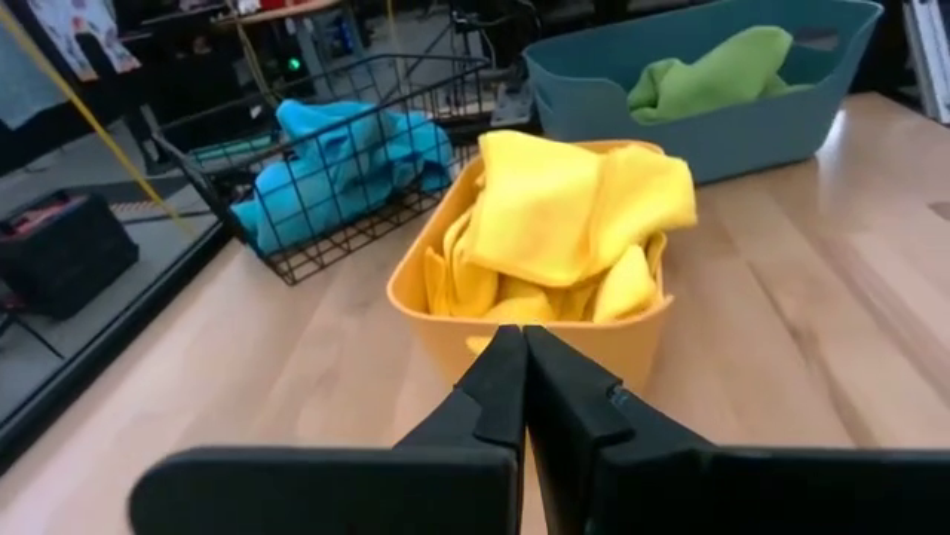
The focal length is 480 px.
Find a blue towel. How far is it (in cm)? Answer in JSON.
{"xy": [361, 161], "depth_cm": 42.9}
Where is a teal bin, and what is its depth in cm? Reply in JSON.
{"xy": [760, 134], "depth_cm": 40.7}
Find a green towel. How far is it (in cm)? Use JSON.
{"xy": [680, 89], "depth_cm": 42.0}
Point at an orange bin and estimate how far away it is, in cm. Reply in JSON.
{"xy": [618, 342], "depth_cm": 21.9}
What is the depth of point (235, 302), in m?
0.431
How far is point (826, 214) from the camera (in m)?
0.373
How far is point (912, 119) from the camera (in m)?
0.476
